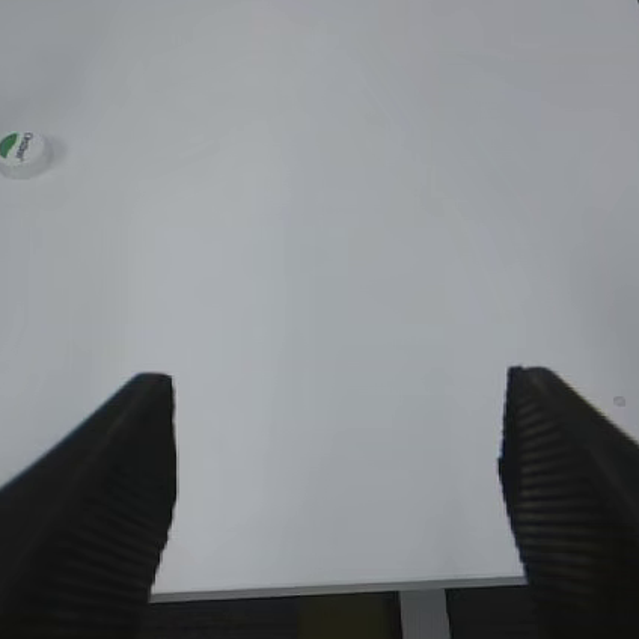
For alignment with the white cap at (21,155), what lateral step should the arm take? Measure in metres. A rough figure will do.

0.19 m left.

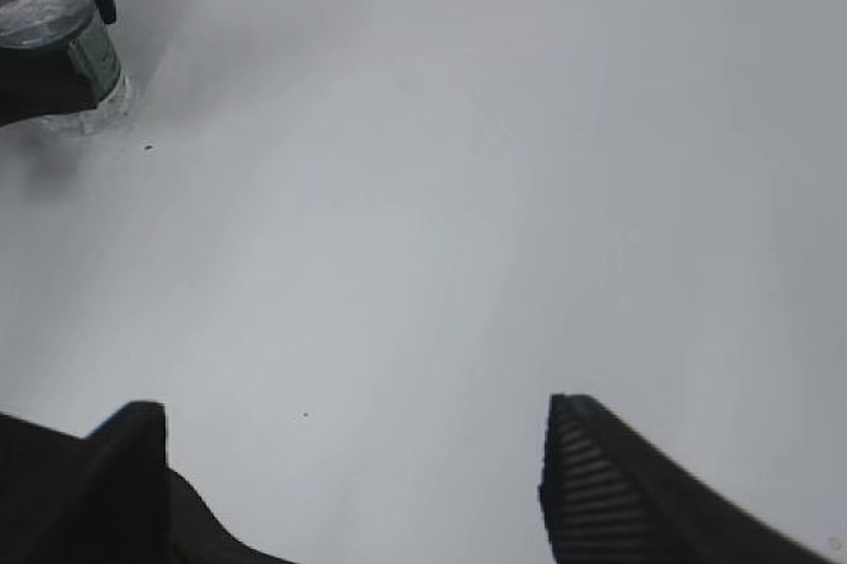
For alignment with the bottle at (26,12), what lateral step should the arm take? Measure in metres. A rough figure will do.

0.15 m left.

